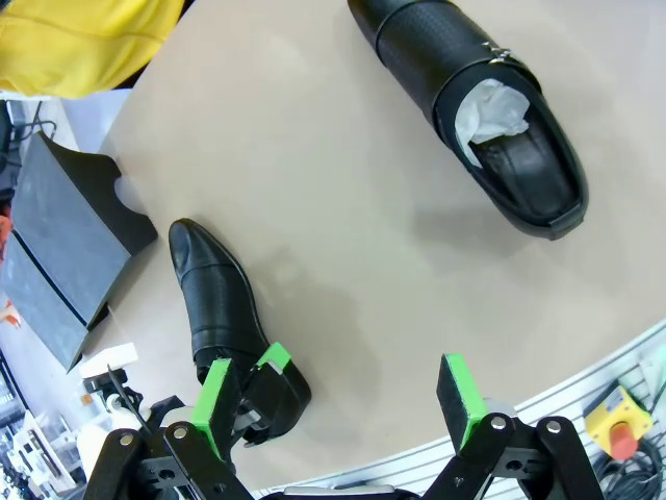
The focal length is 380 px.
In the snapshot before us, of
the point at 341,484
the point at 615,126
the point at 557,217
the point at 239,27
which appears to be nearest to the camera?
the point at 557,217

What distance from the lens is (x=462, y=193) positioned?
315 millimetres

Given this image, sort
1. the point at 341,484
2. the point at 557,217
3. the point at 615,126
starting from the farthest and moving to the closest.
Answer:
the point at 341,484 → the point at 615,126 → the point at 557,217

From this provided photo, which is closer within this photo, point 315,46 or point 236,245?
point 315,46

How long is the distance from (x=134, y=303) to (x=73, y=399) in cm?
329.4

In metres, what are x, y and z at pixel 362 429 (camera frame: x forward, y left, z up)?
(0.419, -0.035, -0.206)

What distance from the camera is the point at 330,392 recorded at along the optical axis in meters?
0.424

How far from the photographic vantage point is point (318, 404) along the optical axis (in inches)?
17.17

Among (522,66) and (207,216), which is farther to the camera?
(207,216)

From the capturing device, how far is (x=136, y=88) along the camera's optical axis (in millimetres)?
444

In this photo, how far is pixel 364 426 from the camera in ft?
1.366

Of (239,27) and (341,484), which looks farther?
(341,484)

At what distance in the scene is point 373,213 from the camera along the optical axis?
1.157 feet

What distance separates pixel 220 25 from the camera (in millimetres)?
370

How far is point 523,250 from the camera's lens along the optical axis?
30.3 cm

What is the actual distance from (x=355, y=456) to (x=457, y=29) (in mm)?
469

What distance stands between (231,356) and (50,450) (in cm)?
229.1

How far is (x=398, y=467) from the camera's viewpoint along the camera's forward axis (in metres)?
0.574

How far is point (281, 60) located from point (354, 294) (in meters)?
0.253

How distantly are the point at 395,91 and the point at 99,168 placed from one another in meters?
0.416

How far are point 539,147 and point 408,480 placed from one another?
576 mm

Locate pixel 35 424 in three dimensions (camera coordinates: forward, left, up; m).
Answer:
(1.665, 1.863, -1.049)

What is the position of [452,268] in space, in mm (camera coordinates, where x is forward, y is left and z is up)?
(334, -109, -10)
